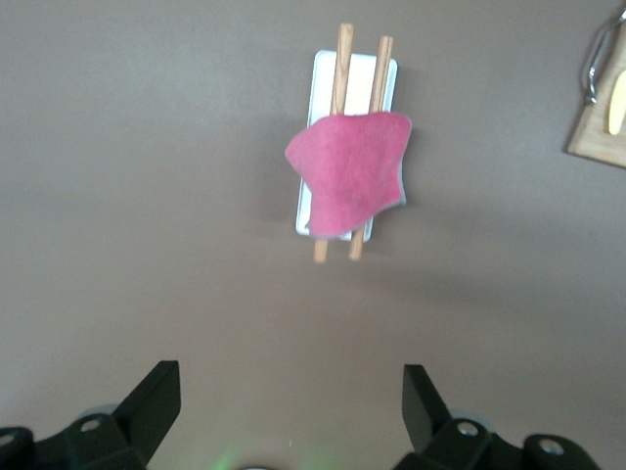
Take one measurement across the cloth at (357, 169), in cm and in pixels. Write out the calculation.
True size ≈ 11.8 cm
Edges: (340, 115), (372, 216)
Size in the image = √((372 − 340)² + (216 − 115)²) = 106 px
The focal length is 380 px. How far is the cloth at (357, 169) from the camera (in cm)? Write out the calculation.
Distance from the camera = focal length × true size / size in the image = 380 × 11.8 / 106 = 42.3 cm
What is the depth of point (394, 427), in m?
0.62
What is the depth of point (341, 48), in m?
0.36
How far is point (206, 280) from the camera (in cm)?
56.9
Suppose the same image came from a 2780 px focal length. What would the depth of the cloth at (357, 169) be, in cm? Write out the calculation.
Distance from the camera = focal length × true size / size in the image = 2780 × 11.8 / 106 = 309.5 cm
